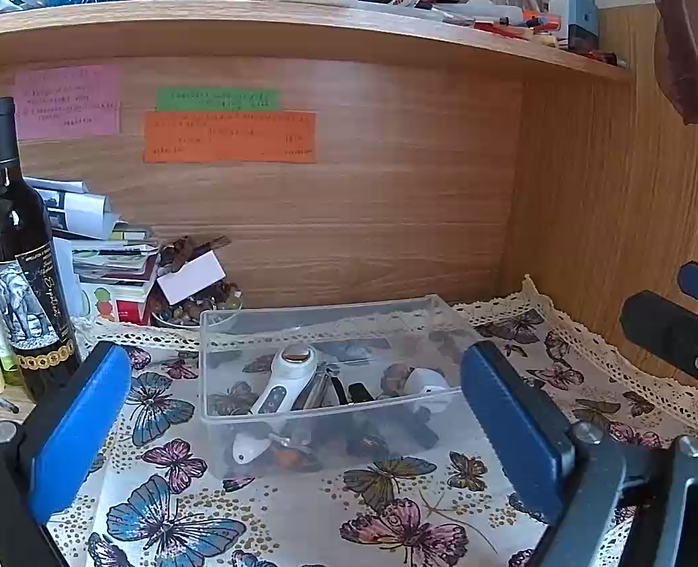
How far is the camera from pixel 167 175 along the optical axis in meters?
0.442

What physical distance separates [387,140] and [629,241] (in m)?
0.329

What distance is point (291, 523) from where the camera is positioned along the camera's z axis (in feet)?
0.850

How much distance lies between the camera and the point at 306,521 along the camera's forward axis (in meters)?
0.262

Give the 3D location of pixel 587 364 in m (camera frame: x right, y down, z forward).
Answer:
(0.300, 0.109, 0.450)

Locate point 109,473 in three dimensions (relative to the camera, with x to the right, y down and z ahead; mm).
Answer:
(-179, 157, 259)

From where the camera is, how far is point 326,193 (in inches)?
20.18

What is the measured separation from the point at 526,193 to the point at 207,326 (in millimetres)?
469

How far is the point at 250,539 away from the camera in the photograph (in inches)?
9.51

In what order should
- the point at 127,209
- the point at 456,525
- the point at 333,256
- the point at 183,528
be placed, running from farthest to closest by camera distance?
the point at 333,256 → the point at 127,209 → the point at 456,525 → the point at 183,528

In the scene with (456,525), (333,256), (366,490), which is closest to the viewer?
(456,525)

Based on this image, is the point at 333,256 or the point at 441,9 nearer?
the point at 441,9

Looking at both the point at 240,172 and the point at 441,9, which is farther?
the point at 240,172

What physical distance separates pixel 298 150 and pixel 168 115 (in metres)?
0.163

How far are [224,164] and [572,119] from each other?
1.469 feet

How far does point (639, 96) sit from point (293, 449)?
48.5cm

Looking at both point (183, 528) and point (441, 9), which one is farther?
point (441, 9)

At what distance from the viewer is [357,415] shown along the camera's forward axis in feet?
0.939

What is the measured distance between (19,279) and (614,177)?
24.01 inches

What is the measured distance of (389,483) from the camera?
29.8cm

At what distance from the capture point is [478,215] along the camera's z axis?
0.594m

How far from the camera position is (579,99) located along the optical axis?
16.87 inches

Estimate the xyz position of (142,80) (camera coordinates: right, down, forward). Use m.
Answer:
(-0.232, -0.227, 0.383)
